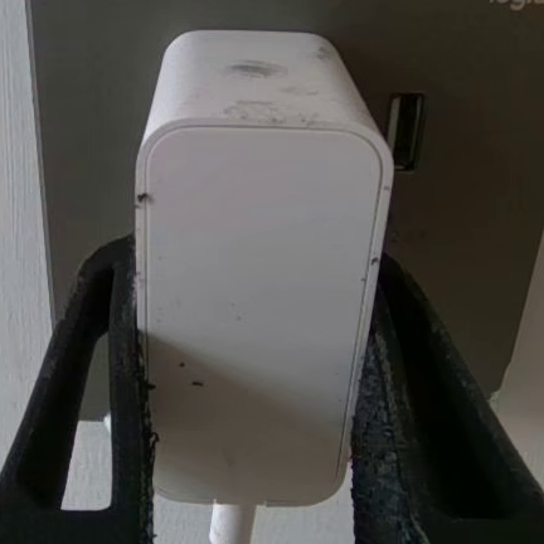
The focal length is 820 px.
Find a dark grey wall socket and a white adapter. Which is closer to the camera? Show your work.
Dark grey wall socket: at (495, 151), depth ≈ 13.6 cm
White adapter: at (260, 266), depth ≈ 10.0 cm
Depths: 10.0 < 13.6
Closer to the camera: white adapter
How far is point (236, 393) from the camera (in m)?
0.11
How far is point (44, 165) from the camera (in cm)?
14.2
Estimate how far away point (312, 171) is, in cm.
9.4
